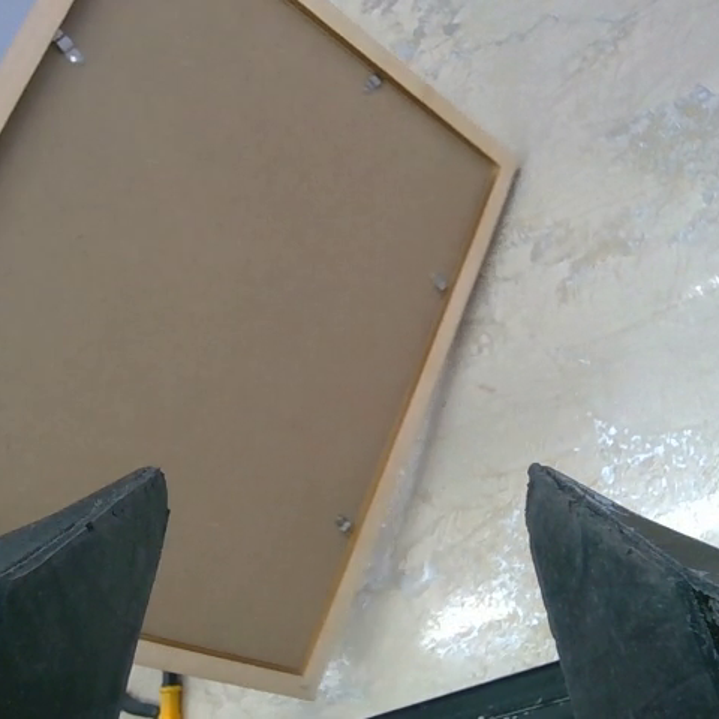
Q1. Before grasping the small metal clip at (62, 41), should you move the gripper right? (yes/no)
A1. no

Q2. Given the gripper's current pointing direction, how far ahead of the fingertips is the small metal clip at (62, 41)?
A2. around 28.1 cm

